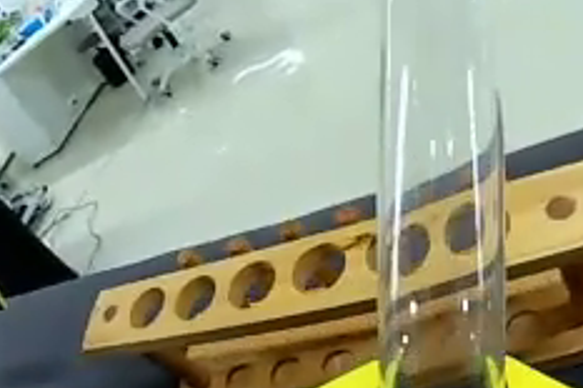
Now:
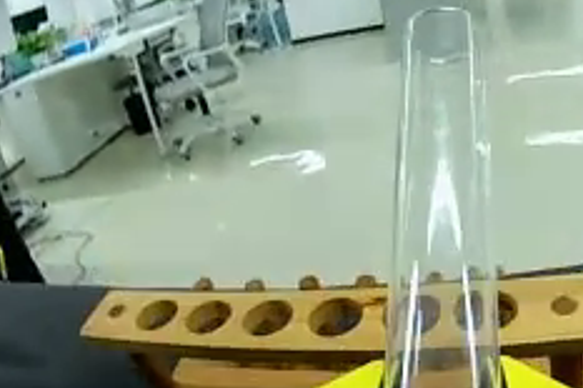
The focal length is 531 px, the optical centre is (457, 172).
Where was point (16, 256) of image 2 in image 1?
[27, 255]
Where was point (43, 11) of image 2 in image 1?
out of view
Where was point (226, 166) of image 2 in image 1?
[209, 90]
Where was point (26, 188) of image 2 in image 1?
[24, 179]
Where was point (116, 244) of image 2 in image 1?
[122, 202]
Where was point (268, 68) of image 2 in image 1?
out of view
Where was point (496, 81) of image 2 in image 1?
out of view
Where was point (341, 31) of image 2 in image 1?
out of view
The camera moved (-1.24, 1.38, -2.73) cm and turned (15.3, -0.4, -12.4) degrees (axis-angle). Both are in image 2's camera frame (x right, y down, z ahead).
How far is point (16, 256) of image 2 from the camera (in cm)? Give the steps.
Match in image 1: (27, 255)
Lens distortion: too large to triangulate
Estimated depth ≈ 143.5 cm
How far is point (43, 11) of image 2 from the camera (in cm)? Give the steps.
Match in image 1: out of view, so can't triangulate
Estimated depth ≈ 468.6 cm
